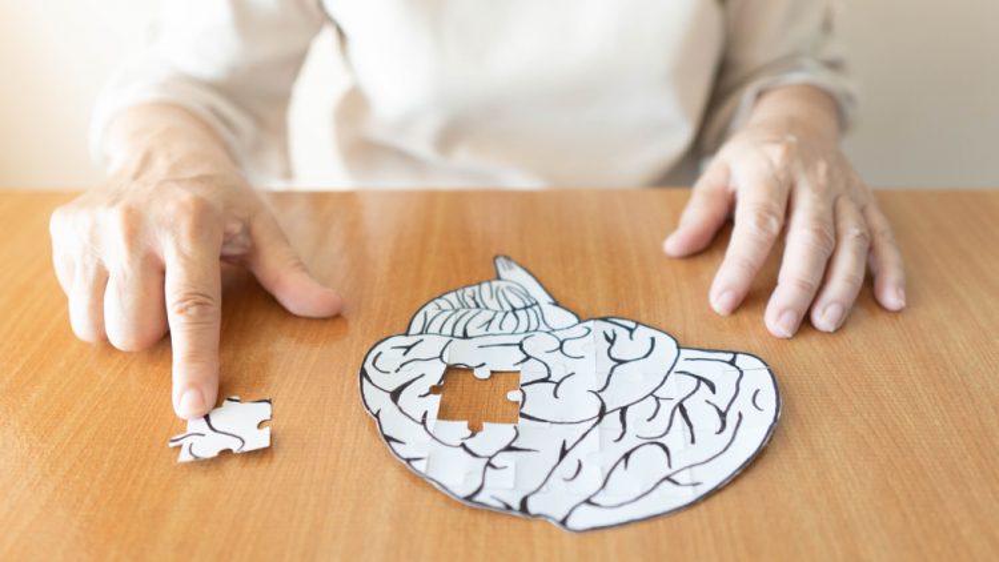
the white paper at [569, 409] depth estimate	19.5 inches.
the white paper at [569, 409] size along longest axis	6.4 inches.
the brain puzzle piece at [225, 430] z distance from camera	19.3 inches.
